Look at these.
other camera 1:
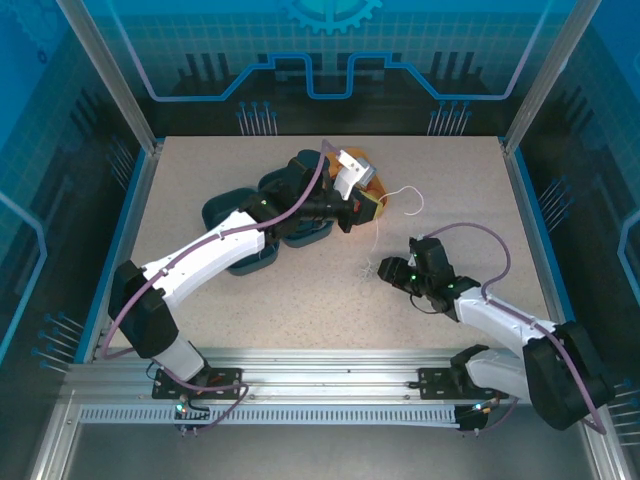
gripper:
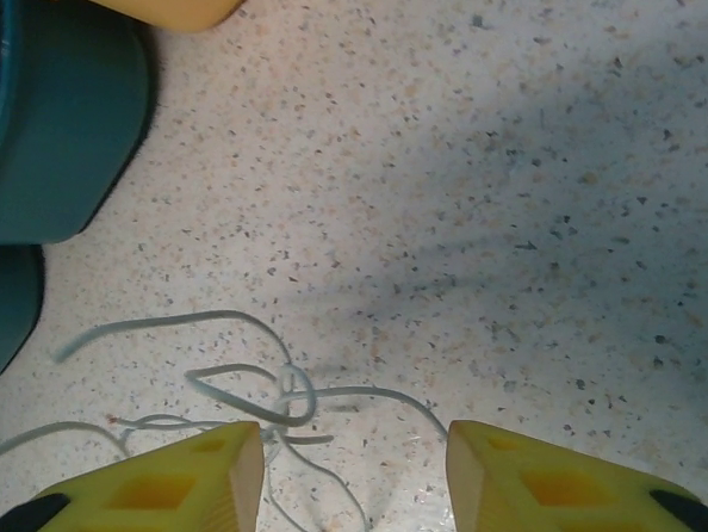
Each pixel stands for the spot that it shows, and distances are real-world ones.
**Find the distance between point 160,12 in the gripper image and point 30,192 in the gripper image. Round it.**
I'd say 11 cm.

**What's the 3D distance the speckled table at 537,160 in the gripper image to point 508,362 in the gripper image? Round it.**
Best guess: 6 cm.

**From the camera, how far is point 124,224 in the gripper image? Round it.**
That's 25 cm.

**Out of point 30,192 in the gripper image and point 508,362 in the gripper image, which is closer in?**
Closer: point 508,362 in the gripper image

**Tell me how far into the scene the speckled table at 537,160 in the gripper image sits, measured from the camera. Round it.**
Looks like 13 cm.

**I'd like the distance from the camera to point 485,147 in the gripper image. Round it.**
Maybe 13 cm.

